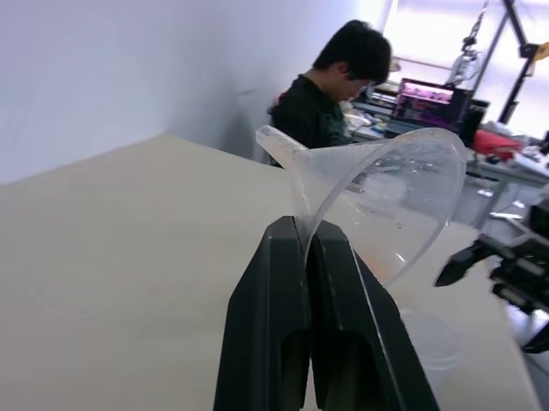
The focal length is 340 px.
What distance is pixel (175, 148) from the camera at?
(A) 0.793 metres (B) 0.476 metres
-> (A) 0.793 metres
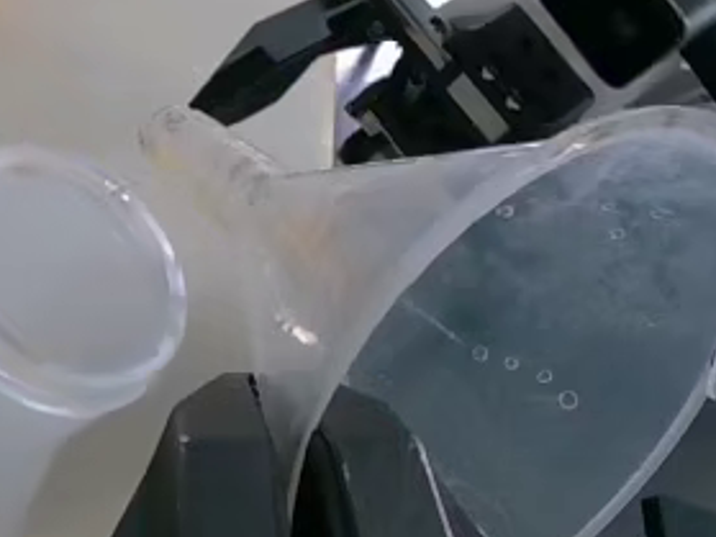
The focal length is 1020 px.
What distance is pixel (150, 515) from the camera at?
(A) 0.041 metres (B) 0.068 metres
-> (B) 0.068 metres
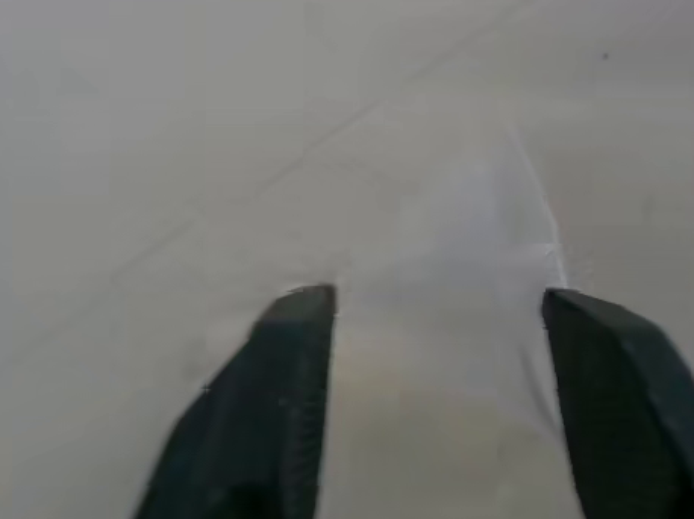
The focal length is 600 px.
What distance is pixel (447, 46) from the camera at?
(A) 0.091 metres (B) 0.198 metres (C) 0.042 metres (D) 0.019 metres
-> (B) 0.198 metres
